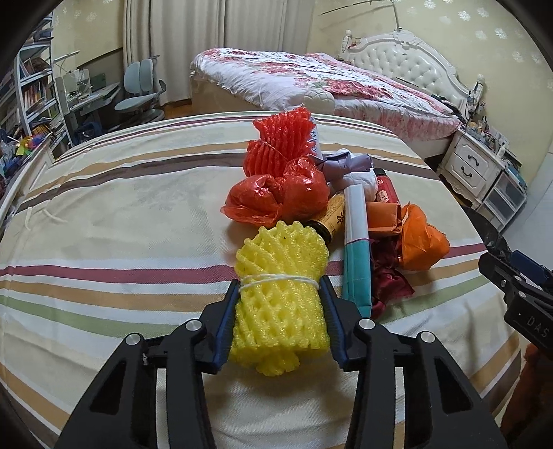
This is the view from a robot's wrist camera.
Need depth of pixel (365, 319) from the camera.
(A) 7.6 cm (B) 5.0 cm
Answer: A
Which of these is closer to the viewer: pixel (132, 156) or pixel (274, 282)?
(A) pixel (132, 156) (B) pixel (274, 282)
Answer: B
Pixel (377, 155) is how far from the camera?
(A) 26.6 cm (B) 12.3 cm
Answer: A
